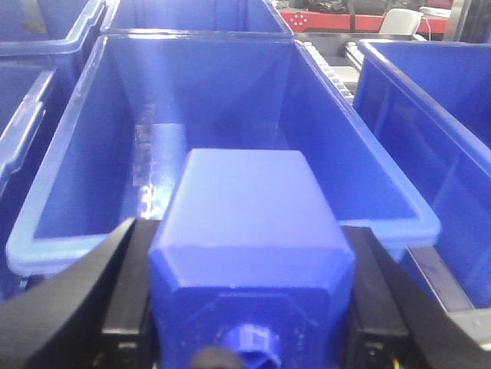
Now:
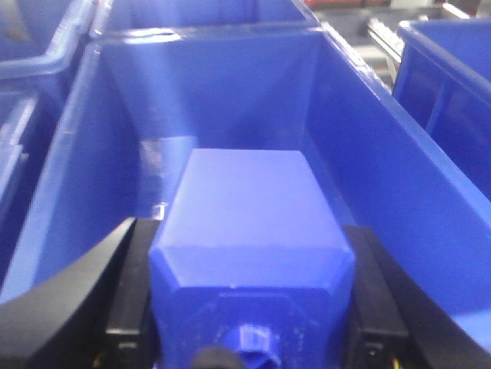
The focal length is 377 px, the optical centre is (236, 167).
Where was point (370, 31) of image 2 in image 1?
[347, 52]
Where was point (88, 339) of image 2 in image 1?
on the gripper
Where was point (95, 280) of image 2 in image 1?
on the gripper
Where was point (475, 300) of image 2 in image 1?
hidden
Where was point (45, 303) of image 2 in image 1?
on the gripper
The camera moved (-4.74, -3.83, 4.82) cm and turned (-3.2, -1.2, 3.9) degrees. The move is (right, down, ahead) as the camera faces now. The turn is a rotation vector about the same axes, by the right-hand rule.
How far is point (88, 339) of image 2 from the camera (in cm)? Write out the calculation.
In image 1: it moves with the camera, so can't triangulate
Depth ~ 7.4 cm
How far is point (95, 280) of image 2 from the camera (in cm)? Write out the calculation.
In image 1: it moves with the camera, so can't triangulate
Depth ~ 7.8 cm
